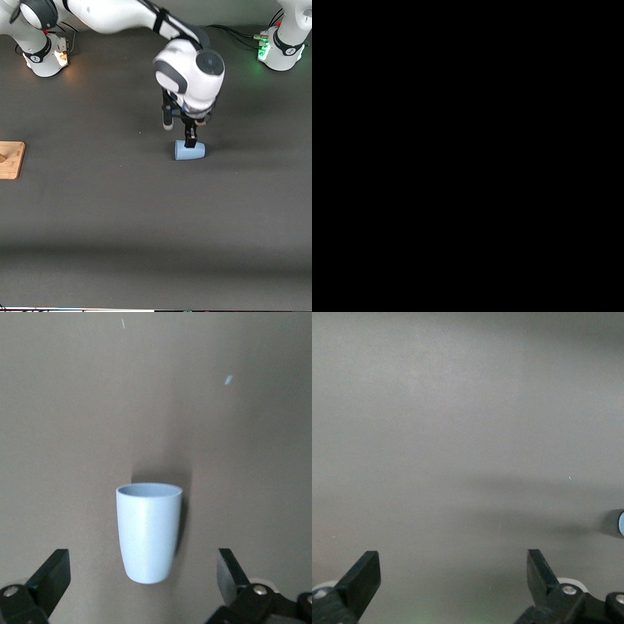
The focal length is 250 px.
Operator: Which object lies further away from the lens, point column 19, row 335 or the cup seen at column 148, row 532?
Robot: Point column 19, row 335
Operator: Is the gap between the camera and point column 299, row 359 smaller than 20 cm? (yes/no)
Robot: No
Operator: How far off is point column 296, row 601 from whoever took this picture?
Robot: About 10.3 cm
